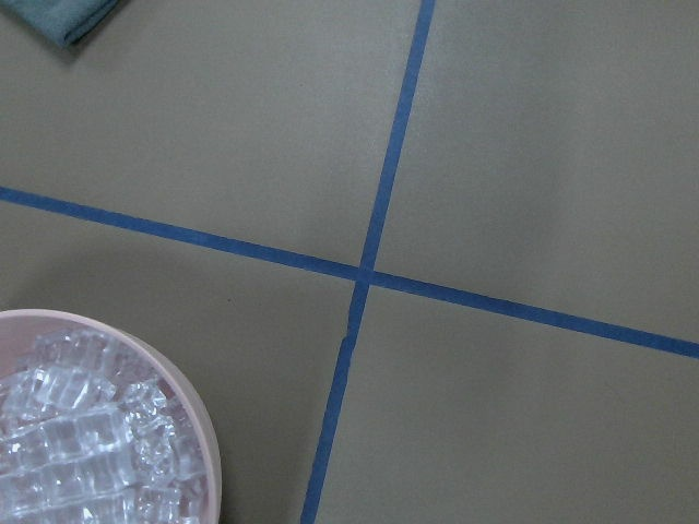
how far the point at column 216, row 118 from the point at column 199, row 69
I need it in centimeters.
4.1
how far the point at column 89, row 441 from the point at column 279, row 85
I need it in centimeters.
26.6
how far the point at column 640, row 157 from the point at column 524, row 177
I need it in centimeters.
8.3
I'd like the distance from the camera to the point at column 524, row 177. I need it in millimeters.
359
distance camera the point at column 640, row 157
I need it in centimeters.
35.7
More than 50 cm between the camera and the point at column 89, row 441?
No.
